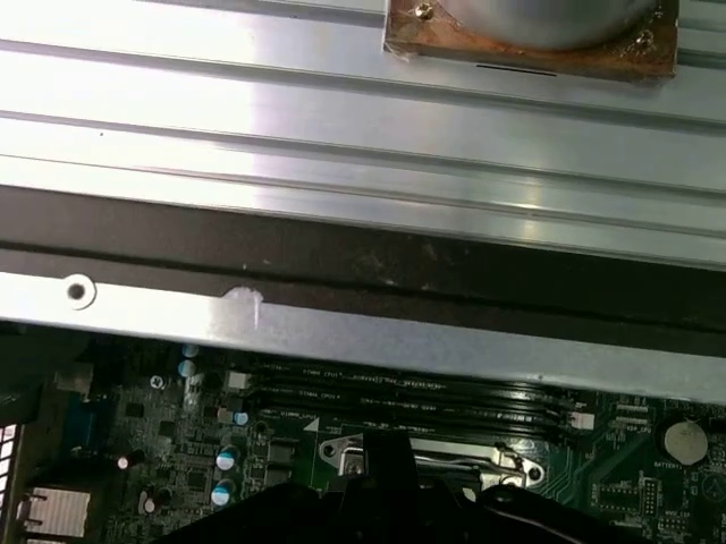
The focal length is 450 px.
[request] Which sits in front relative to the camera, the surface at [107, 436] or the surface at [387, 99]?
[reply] It looks like the surface at [107, 436] is nearer.
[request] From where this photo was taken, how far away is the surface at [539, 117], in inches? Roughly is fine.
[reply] Its depth is about 10 inches.
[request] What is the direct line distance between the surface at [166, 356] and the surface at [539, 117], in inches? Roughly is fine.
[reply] Close to 9 inches.
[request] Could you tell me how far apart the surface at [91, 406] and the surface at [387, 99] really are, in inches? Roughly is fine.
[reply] My estimate is 8 inches.
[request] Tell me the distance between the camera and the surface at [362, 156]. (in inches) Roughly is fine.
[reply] 10 inches or so.
